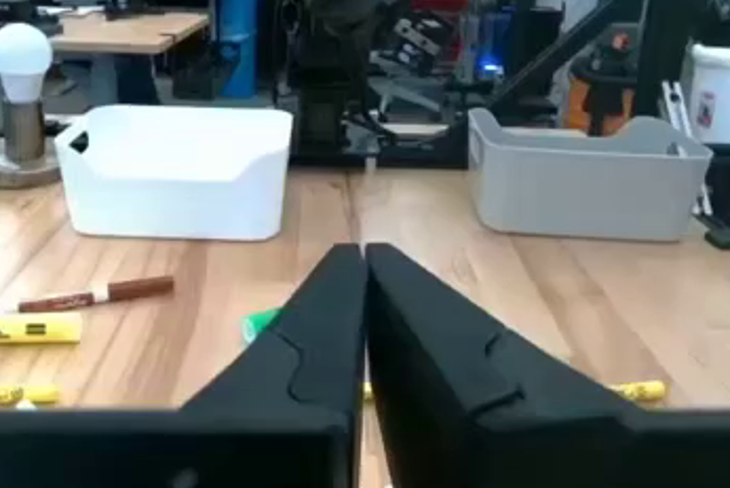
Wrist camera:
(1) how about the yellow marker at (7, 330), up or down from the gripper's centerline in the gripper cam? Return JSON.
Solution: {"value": "down"}
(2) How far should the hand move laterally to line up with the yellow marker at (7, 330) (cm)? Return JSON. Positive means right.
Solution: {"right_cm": -19.9}
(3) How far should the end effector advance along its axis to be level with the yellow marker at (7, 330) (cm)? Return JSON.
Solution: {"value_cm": 27.0}
